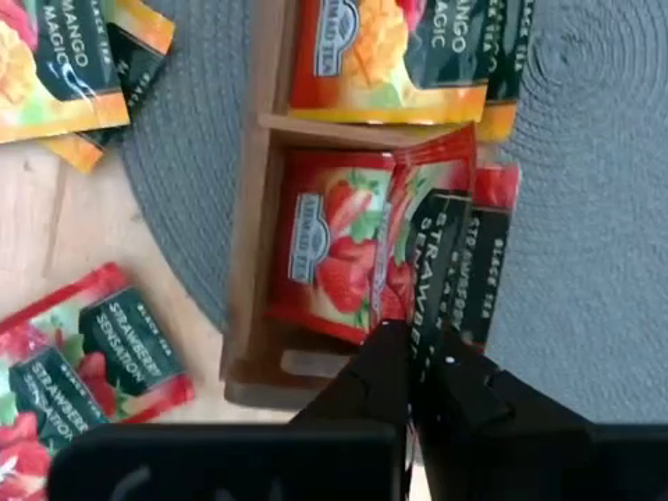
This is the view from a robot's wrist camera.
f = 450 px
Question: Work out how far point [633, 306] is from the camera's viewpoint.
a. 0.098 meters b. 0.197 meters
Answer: b

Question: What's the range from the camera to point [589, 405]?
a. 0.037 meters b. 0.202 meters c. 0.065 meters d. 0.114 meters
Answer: b

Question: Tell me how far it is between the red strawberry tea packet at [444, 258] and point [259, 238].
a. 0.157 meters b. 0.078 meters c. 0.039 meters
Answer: b

